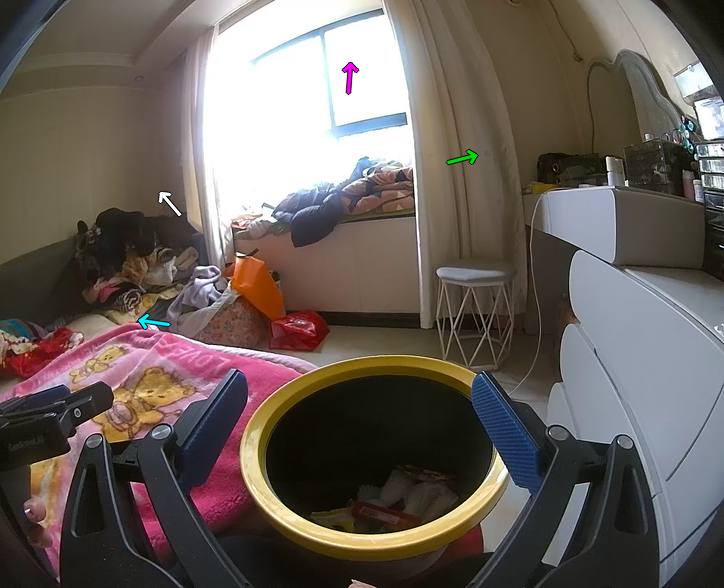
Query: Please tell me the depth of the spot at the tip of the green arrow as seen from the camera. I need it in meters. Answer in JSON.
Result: {"answer_m": 1.10}
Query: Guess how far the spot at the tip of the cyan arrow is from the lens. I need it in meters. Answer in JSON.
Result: {"answer_m": 1.35}
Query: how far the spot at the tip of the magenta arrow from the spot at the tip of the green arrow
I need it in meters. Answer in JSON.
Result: {"answer_m": 1.68}
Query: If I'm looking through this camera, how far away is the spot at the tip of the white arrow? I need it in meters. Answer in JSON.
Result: {"answer_m": 2.15}
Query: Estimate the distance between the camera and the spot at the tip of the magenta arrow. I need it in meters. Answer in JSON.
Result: {"answer_m": 1.80}
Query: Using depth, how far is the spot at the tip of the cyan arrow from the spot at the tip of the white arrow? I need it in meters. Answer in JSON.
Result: {"answer_m": 1.58}
